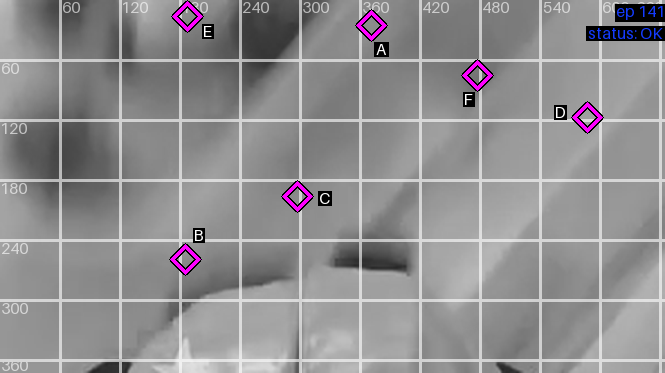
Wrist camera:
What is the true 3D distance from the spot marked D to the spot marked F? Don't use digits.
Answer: Four centimetres
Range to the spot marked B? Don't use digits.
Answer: Twenty-five centimetres
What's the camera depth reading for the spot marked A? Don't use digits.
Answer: Twenty-eight centimetres
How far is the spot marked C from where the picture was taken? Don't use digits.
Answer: Twenty-six centimetres
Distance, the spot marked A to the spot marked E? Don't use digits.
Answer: Seven centimetres
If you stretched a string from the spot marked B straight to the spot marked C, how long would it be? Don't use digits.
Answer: Five centimetres
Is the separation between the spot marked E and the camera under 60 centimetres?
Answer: Yes
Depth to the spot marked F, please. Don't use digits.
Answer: Twenty-eight centimetres
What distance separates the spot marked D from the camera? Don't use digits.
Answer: Twenty-eight centimetres
